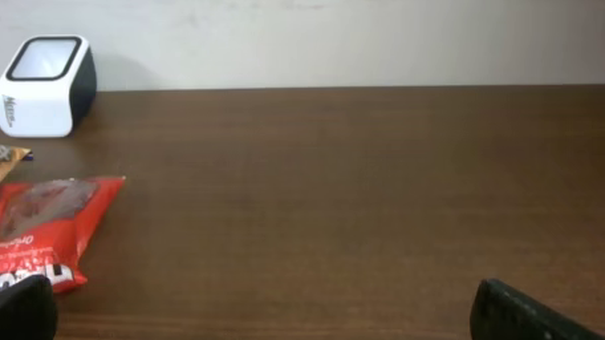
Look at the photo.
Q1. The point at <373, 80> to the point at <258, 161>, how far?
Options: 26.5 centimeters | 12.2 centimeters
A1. 26.5 centimeters

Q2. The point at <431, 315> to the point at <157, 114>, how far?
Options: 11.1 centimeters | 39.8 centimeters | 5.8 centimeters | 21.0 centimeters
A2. 39.8 centimeters

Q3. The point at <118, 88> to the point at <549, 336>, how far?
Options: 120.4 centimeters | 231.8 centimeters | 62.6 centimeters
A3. 62.6 centimeters

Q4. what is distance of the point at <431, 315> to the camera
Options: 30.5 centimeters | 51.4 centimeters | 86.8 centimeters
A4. 30.5 centimeters

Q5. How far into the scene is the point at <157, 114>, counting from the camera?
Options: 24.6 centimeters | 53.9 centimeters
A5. 53.9 centimeters

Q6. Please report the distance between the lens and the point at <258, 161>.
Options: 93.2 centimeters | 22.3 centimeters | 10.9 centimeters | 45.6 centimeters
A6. 45.6 centimeters

